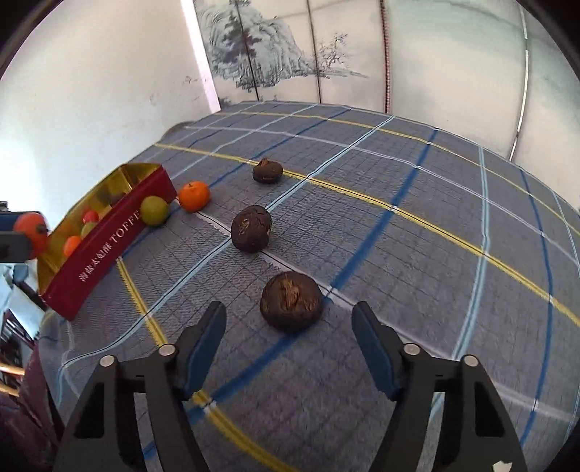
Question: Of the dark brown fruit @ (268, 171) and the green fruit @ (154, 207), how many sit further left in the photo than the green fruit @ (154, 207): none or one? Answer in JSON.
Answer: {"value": "none"}

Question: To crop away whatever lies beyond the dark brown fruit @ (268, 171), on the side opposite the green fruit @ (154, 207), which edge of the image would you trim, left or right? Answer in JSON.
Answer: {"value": "right"}

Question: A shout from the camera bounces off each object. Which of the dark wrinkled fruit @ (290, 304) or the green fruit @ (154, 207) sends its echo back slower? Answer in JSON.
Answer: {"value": "the green fruit"}

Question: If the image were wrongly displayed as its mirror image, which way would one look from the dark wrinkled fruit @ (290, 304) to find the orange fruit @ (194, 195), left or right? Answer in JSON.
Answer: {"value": "right"}

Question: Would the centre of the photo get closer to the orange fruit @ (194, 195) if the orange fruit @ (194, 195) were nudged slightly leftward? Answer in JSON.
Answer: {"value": "no"}

